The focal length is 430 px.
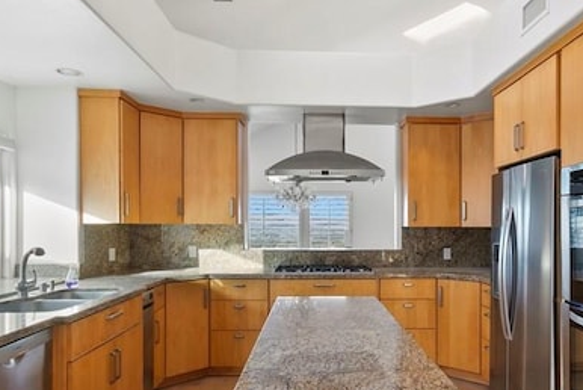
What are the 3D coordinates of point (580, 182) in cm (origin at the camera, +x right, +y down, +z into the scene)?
(141, -6, 194)

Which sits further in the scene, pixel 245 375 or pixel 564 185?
pixel 564 185

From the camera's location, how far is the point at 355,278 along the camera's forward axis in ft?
11.7

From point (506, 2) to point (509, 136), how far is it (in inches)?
33.1

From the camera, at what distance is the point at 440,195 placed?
3.82 meters

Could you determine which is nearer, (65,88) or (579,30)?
(579,30)

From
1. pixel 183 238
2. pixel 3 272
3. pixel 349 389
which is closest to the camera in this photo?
pixel 349 389

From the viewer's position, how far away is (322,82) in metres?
3.63

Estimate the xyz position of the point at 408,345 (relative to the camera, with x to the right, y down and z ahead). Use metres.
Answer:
(0.41, 0.52, 1.41)

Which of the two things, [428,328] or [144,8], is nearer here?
[144,8]

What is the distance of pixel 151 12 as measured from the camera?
2.94 meters

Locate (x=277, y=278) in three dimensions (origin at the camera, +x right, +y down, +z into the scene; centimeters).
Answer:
(-10, 72, 362)

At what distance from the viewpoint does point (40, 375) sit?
2.00 metres

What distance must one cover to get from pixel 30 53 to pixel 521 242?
10.00 ft

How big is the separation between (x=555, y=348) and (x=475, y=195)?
6.01 ft

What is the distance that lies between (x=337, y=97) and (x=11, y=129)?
237cm

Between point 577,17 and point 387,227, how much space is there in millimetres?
6108

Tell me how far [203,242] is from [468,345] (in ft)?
8.57

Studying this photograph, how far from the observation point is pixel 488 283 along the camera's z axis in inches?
125

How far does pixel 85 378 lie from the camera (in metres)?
2.25

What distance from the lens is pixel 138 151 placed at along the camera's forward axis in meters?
3.76

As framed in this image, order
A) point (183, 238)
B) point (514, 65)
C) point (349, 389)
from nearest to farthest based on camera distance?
point (349, 389) → point (514, 65) → point (183, 238)

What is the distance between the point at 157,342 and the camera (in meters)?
3.40
